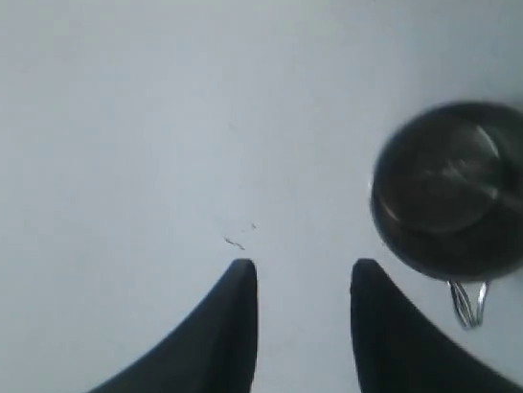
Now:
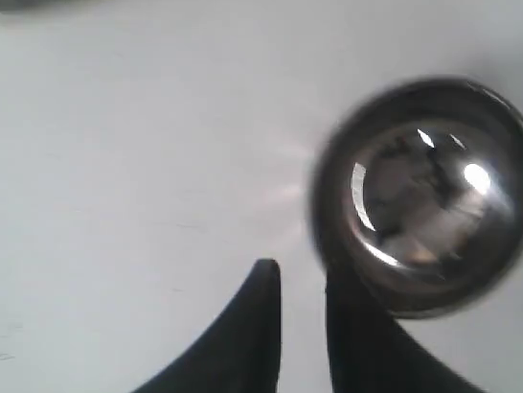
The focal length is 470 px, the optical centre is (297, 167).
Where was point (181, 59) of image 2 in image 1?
[442, 38]
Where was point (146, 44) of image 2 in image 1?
[415, 18]
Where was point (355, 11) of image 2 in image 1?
out of view
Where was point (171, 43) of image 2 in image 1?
[438, 22]
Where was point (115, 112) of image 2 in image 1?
[370, 73]
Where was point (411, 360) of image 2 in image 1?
on the gripper
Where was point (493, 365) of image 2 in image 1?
out of view
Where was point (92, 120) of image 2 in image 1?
[350, 75]
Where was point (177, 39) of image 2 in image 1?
[445, 19]
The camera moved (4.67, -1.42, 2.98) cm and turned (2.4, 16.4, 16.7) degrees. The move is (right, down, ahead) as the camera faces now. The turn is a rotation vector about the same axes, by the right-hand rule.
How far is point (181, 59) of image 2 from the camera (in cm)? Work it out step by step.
Match in image 1: (442, 38)
Lens distortion: small
Without the rotation = (442, 38) rotated by (-2.4, -16.4, -16.7) degrees = (266, 47)
Disparity in x = 266 - 181 = 85 px
Pixels from centre = 266 - 297 = -31 px
Depth = (focal length * move right - pixels from centre * move ahead) / disparity = (470 * 4.67 - (-31) * 2.98) / 85 = (2194.9 - (-92.38)) / 85 = 2287.28 / 85 = 26.9 cm
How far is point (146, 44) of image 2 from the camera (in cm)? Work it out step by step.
Match in image 1: (415, 18)
Lens distortion: small
Without the rotation = (415, 18) rotated by (-2.4, -16.4, -16.7) degrees = (236, 34)
Disparity in x = 236 - 146 = 90 px
Pixels from centre = 236 - 297 = -61 px
Depth = (focal length * move right - pixels from centre * move ahead) / disparity = (470 * 4.67 - (-61) * 2.98) / 90 = (2194.9 - (-181.78)) / 90 = 2376.68 / 90 = 26.4 cm
